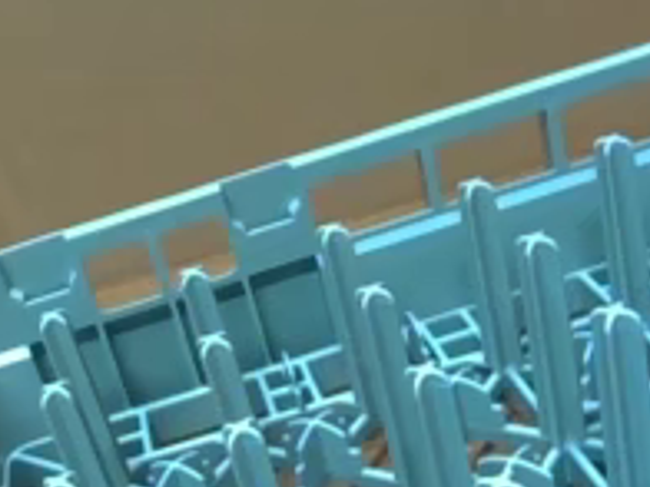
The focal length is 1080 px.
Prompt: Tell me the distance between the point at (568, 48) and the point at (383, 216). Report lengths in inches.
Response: My estimate is 5.2 in.

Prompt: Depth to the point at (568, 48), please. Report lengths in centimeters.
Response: Its depth is about 60.5 cm.

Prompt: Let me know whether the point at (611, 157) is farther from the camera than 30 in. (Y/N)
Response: N

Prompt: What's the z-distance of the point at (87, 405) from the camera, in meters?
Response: 0.428 m, roughly.

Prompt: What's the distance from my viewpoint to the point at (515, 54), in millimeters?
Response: It's about 603 mm away.

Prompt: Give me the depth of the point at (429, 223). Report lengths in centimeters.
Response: 45.4 cm.

